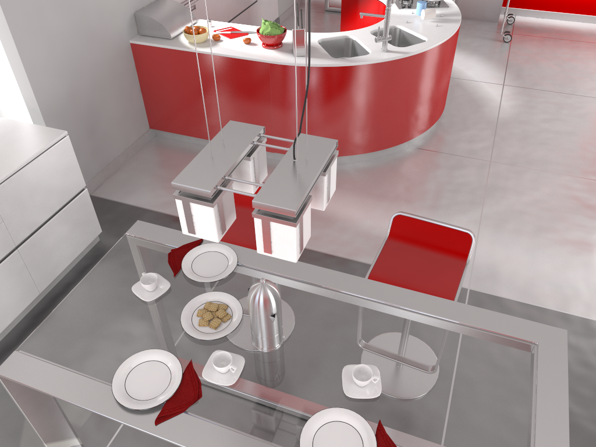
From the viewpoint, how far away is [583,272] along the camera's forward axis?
10.8 feet

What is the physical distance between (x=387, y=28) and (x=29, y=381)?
3197 mm

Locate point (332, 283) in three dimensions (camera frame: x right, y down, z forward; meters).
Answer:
(0.13, 0.22, 1.91)

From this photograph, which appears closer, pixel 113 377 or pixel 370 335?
pixel 113 377

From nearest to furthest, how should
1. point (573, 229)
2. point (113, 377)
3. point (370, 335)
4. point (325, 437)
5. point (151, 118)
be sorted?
point (325, 437) → point (113, 377) → point (370, 335) → point (573, 229) → point (151, 118)

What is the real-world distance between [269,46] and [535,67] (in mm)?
3328

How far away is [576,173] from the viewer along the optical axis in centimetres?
412

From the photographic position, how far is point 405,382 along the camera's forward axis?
5.22ft

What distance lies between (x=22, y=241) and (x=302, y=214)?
237 cm

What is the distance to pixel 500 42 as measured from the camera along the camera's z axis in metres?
6.20

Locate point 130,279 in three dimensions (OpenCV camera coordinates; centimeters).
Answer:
(-63, 21, 194)

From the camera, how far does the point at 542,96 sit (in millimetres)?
5132

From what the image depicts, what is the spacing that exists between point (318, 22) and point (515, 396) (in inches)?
241

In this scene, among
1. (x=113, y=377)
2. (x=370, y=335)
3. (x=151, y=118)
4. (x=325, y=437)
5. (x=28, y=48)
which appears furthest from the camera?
(x=151, y=118)

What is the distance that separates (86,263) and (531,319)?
2.82 metres

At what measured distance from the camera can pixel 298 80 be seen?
3782mm

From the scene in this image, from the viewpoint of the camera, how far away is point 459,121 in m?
4.77

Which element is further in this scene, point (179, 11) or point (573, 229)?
point (179, 11)

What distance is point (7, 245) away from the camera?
110 inches

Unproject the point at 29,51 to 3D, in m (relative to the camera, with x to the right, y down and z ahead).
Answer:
(-1.67, -1.07, 3.21)

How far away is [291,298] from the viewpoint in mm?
1856

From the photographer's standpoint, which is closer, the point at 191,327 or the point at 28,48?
the point at 191,327

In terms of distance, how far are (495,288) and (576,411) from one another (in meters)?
0.84
